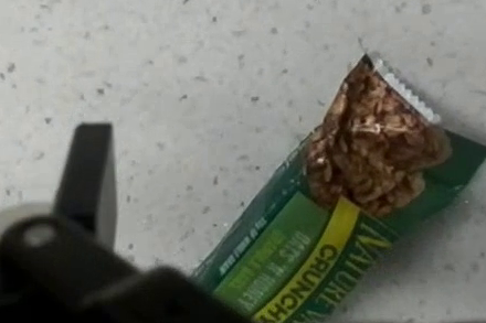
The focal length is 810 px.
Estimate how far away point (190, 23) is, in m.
0.258
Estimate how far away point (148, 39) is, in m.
0.261
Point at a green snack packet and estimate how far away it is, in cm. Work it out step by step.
Location: (380, 168)
Opposite edges: (281, 165), (388, 248)
Size in the image = √((388 - 281)² + (248 - 165)²) = 135 px
Real size ≈ 4.1 cm
Depth = focal length × real size / size in the image = 810 × 4.1 / 135 = 24.6 cm
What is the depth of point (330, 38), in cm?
25.3
